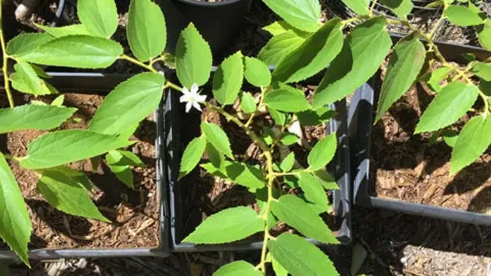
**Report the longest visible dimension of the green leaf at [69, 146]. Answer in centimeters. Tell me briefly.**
close to 8 centimeters

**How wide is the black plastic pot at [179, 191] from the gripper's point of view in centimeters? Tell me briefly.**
It measures about 15 centimeters.

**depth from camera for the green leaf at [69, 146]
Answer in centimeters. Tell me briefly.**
Looks like 63 centimeters.

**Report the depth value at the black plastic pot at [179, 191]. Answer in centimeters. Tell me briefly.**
The camera is 83 centimeters from the black plastic pot at [179, 191].

